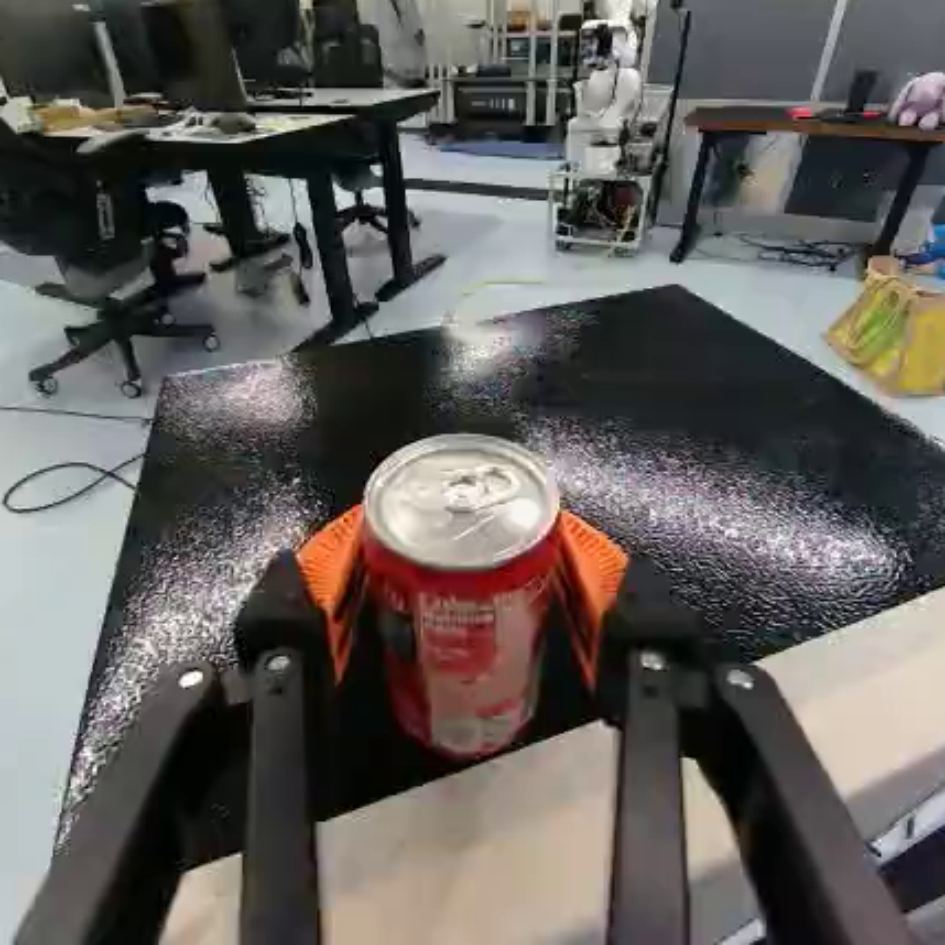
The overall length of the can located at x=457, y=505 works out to 4.4 inches.
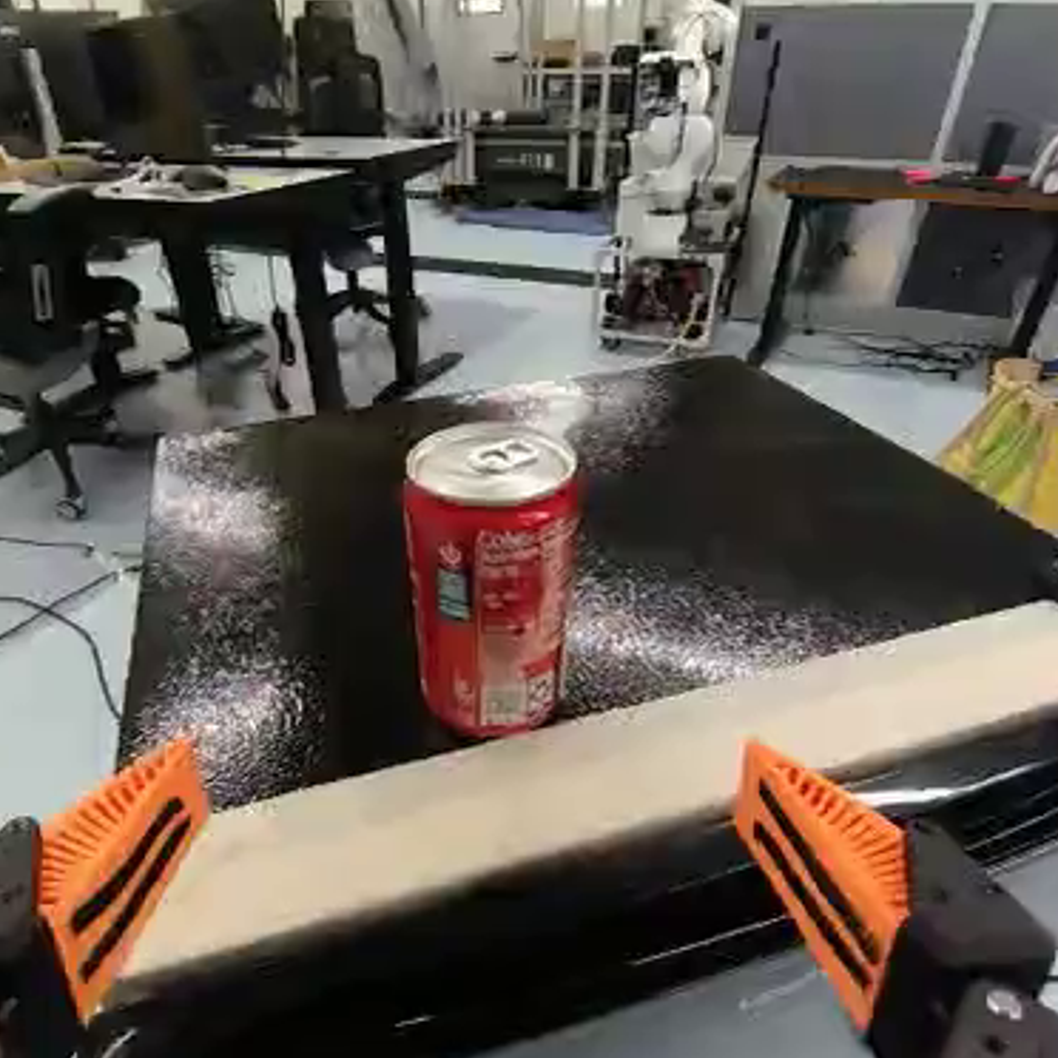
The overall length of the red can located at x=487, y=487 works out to 4.4 inches.
